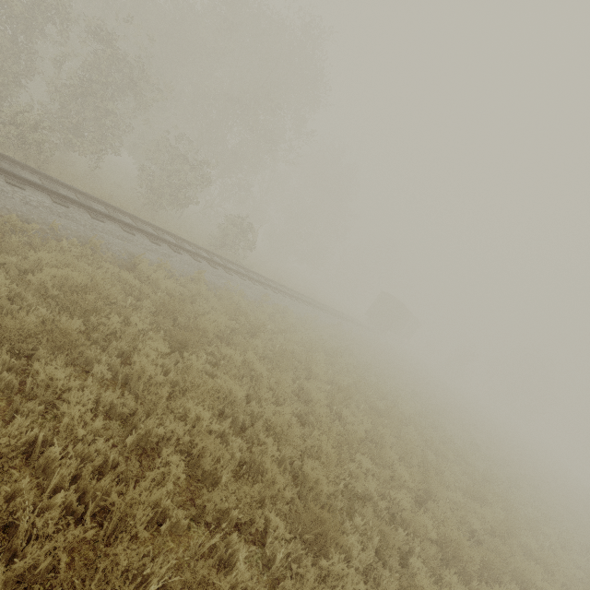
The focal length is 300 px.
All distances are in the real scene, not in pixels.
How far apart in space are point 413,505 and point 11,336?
8.48 metres

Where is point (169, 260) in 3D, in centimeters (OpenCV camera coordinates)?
(-456, -125, 1069)

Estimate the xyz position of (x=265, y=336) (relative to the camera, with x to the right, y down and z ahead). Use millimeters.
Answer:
(-1016, 1392, 10008)

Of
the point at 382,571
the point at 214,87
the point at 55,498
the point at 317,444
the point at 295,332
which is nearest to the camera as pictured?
the point at 55,498

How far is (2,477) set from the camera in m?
2.80

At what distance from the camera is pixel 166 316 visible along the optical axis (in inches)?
292

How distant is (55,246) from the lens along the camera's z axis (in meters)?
6.82

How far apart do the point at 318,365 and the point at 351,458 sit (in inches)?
176

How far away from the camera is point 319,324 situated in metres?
19.6

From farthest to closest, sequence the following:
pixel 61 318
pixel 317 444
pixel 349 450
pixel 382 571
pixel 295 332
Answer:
pixel 295 332, pixel 349 450, pixel 317 444, pixel 61 318, pixel 382 571

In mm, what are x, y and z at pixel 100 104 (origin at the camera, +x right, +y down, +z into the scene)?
(-8541, -8379, 12984)

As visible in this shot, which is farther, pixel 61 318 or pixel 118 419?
pixel 61 318

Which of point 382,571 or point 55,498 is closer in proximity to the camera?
point 55,498

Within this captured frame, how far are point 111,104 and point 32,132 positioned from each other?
11.9 feet

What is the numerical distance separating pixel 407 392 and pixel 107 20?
2717 cm

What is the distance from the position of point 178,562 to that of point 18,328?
3.66 m

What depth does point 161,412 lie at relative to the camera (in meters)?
4.23

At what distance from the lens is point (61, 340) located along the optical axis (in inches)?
170

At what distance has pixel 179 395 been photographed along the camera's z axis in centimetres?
513

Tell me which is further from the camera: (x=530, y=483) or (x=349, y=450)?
(x=530, y=483)
